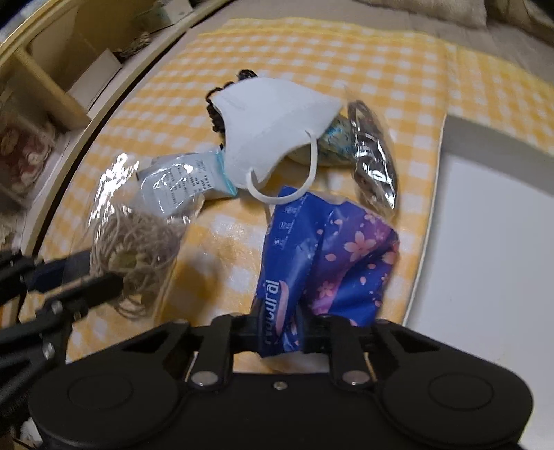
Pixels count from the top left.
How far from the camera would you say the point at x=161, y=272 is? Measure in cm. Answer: 16 centimeters
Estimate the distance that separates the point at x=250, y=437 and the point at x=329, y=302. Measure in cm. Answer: 11 centimeters
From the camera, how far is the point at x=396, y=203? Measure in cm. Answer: 19 centimeters
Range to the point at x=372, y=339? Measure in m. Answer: 0.08 meters
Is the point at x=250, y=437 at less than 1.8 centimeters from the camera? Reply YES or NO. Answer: NO
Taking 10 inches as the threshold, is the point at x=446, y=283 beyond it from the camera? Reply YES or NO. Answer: NO
